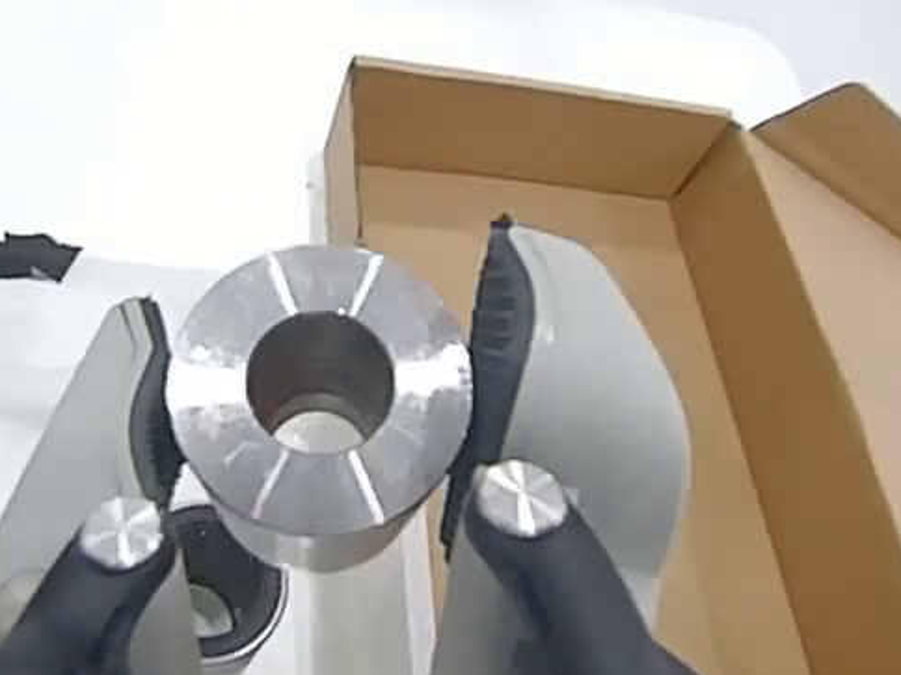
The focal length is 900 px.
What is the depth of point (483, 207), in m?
0.474
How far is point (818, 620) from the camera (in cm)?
37.1
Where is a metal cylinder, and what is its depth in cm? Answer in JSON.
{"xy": [280, 343], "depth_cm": 11.8}
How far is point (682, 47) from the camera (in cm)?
59.9
